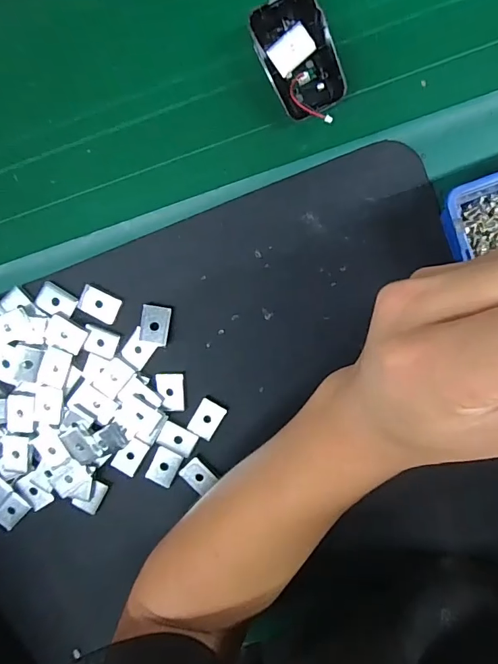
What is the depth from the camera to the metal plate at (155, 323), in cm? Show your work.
Opposite edges: (163, 306), (157, 346)
True size across the line of sight ≈ 2.9 cm
Apparent size = √((163 - 157)² + (346 - 306)²) = 40 px
Focal length ≈ 440 px
Depth = focal length · true size / apparent size = 440 · 2.9 / 40 = 31.9 cm
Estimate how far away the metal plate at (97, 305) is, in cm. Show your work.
Opposite edges: (80, 295), (117, 314)
True size across the line of sight ≈ 3.0 cm
Apparent size = √((117 - 80)² + (314 - 295)²) = 42 px
Depth = focal length · true size / apparent size = 440 · 3.0 / 42 = 31.4 cm
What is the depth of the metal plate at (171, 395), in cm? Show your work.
Opposite edges: (169, 373), (169, 411)
True size across the line of sight ≈ 2.8 cm
Apparent size = 411 - 373 = 38 px
Depth = focal length · true size / apparent size = 440 · 2.8 / 38 = 32.4 cm
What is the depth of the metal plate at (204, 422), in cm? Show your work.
Opposite edges: (216, 403), (196, 436)
True size across the line of sight ≈ 2.8 cm
Apparent size = √((216 - 196)² + (436 - 403)²) = 39 px
Depth = focal length · true size / apparent size = 440 · 2.8 / 39 = 31.6 cm
